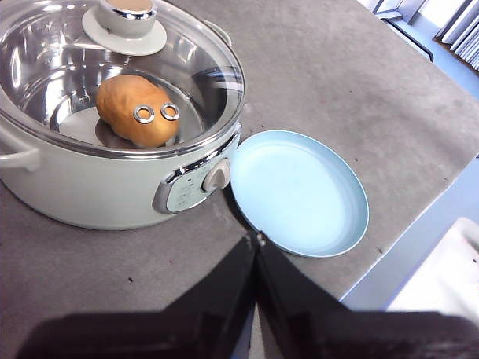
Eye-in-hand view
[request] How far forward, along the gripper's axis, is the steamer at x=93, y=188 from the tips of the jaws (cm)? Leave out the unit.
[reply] 15.6
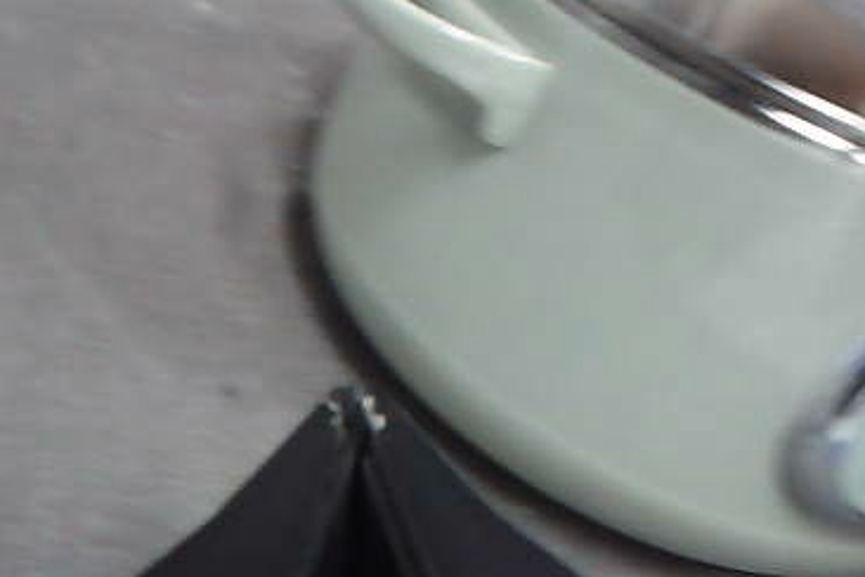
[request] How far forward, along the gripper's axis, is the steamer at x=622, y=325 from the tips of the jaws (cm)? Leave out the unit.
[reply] 11.7
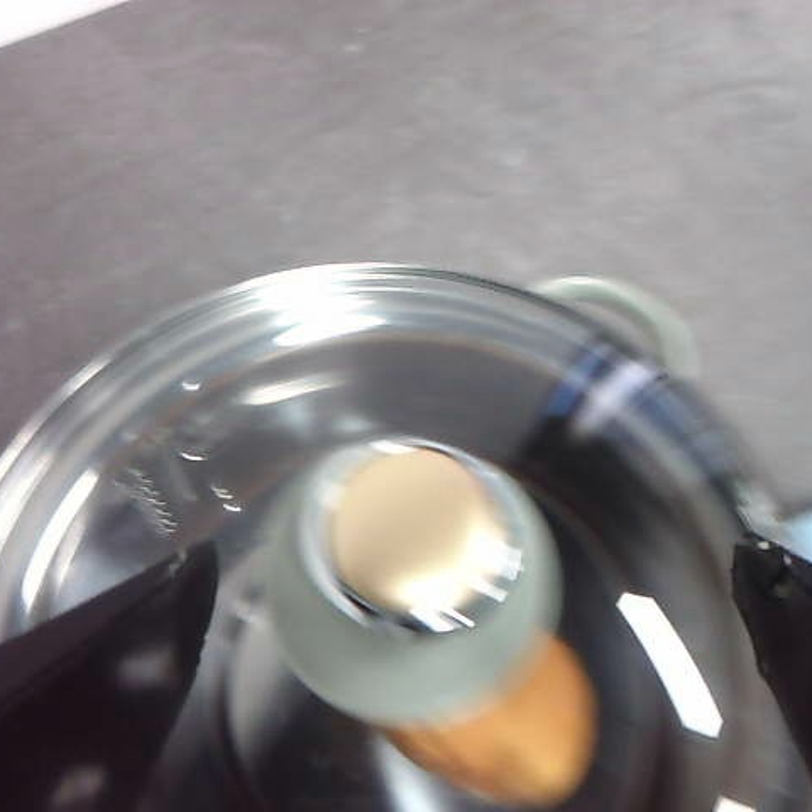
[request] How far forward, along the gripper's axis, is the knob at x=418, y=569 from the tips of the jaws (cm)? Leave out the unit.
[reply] 3.4
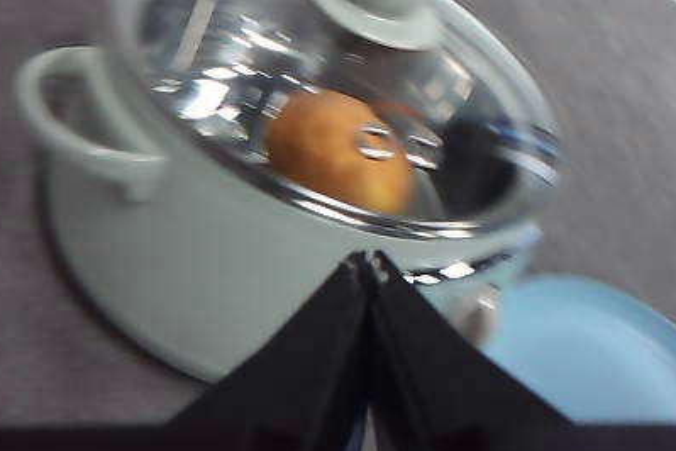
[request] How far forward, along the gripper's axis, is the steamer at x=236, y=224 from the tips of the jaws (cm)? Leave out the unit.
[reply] 14.6
